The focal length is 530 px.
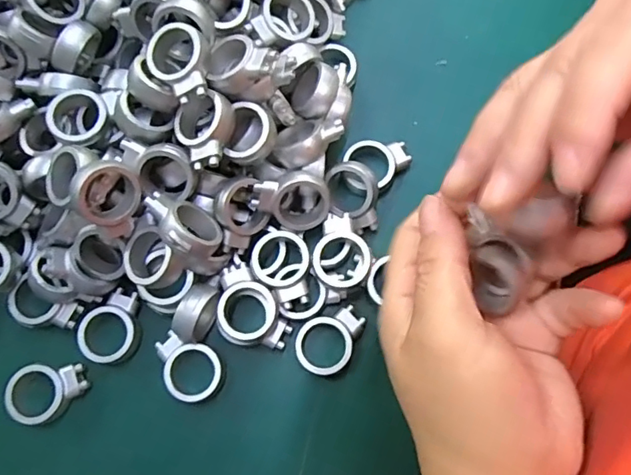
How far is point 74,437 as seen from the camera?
0.236m

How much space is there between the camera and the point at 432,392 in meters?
0.175

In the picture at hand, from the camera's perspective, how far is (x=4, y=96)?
24.2 centimetres

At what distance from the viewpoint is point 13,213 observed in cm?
23.6

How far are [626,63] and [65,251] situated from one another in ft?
0.733

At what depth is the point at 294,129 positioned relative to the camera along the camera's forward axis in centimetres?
25.2

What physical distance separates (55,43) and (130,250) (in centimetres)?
10.1

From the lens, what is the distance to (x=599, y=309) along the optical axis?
0.596 ft

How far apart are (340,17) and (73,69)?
0.132 m

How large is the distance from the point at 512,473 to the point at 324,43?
0.209 meters

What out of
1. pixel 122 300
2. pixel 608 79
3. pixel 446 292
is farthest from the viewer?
pixel 122 300

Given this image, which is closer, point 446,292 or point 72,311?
point 446,292

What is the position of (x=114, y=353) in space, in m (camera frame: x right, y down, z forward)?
(-0.091, 0.052, 0.237)

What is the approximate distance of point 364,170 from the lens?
24.4cm

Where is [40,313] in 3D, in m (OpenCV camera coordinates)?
(-0.127, 0.035, 0.243)

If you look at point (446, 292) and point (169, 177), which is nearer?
point (446, 292)

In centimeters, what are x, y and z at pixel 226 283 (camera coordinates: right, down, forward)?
(-4.0, 2.1, 23.5)

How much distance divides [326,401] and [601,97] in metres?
0.163

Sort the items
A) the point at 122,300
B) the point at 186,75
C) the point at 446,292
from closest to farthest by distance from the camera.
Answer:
the point at 446,292 → the point at 186,75 → the point at 122,300

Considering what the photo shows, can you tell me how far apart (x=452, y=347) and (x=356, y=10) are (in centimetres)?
19.5

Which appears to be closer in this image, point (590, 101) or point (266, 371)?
point (590, 101)

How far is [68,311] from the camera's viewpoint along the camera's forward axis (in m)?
0.244

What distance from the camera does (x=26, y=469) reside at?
9.26 inches
